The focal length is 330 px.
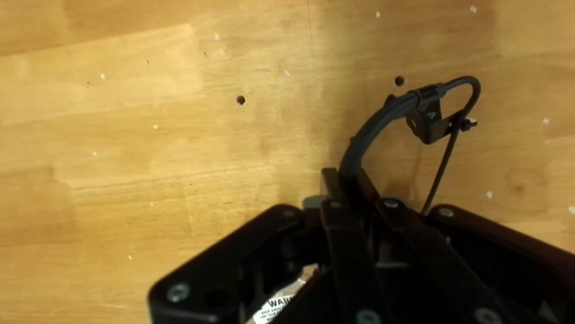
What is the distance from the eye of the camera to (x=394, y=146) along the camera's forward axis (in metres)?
0.332

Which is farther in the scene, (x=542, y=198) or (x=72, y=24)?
(x=72, y=24)

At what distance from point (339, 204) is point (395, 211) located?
21mm

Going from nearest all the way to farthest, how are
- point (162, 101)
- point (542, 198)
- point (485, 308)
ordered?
point (485, 308) → point (542, 198) → point (162, 101)

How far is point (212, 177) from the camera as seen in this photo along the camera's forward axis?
1.225ft

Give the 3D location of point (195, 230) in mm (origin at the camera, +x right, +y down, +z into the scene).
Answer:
(-108, 78, 384)

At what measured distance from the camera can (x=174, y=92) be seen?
370mm

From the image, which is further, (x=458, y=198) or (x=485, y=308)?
(x=458, y=198)

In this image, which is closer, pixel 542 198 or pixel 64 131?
pixel 542 198

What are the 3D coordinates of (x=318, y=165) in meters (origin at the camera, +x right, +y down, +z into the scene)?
(0.032, 0.002, 0.349)

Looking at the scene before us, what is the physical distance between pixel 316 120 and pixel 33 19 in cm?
36.0

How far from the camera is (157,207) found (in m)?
0.391

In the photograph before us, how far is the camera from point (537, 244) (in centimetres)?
10.4

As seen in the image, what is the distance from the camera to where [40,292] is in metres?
0.439

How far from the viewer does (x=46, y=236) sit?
0.427 meters

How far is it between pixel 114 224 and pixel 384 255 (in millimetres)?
381

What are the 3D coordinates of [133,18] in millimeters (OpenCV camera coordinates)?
(-173, -161, 369)

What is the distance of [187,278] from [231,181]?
284 mm

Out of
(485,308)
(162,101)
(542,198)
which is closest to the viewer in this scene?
(485,308)

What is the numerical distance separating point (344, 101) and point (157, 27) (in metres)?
0.223

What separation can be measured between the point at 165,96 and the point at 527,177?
1.250 ft

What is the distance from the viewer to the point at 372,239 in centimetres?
13.0

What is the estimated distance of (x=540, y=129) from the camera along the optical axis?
307 mm
